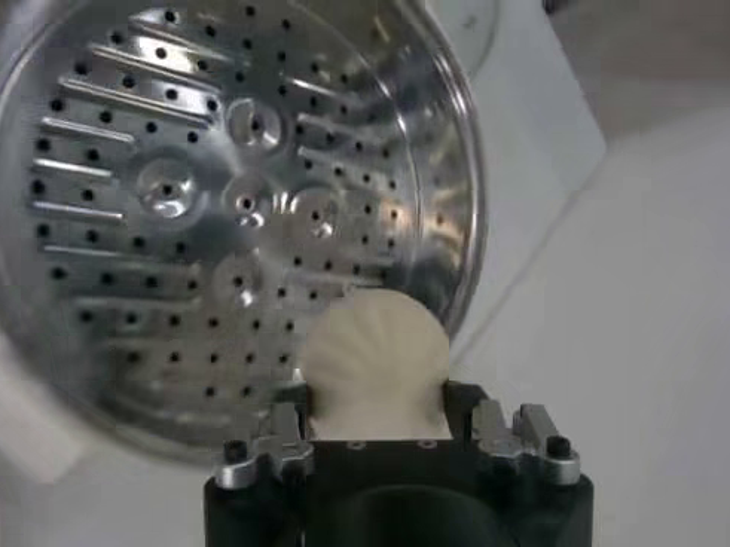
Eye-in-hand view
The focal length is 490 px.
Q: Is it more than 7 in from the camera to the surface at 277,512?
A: no
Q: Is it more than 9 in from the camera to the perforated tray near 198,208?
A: yes
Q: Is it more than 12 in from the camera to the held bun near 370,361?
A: no
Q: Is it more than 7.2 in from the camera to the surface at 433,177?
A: yes
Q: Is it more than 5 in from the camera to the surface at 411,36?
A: yes
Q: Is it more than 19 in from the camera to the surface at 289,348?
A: no
